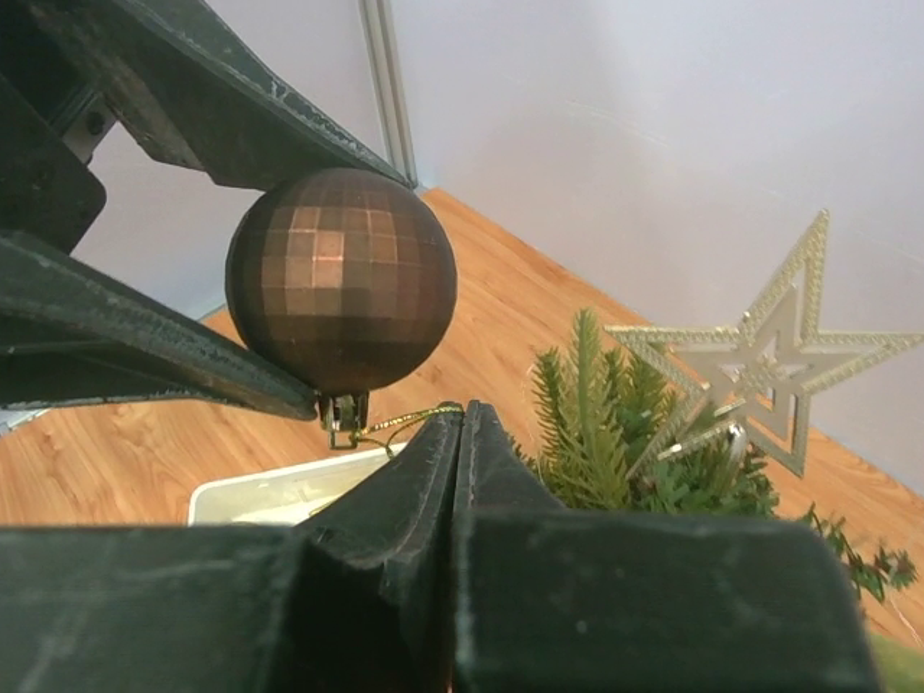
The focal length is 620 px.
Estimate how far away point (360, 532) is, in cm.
7.3
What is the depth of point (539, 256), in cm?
85.8
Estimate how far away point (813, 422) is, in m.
0.652
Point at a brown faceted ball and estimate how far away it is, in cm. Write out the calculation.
Pixel: (338, 260)
Endpoints: (246, 216), (441, 340)
Size in the image = sqrt((441 - 246)^2 + (340 - 216)^2) = 231 px
Physical size ≈ 4.5 cm
Distance = focal length * physical size / size in the image = 620 * 4.5 / 231 = 12.1 cm
